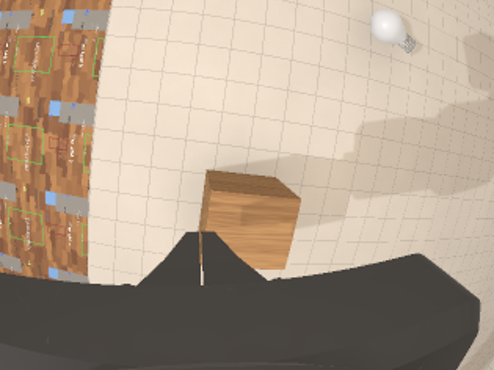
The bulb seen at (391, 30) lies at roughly 16.7 centimeters from the camera.
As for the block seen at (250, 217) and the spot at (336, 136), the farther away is the spot at (336, 136).
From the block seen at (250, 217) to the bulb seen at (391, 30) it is 15.4 centimeters.
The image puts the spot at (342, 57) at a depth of 18.8 centimeters.
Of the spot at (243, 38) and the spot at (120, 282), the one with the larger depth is the spot at (120, 282).
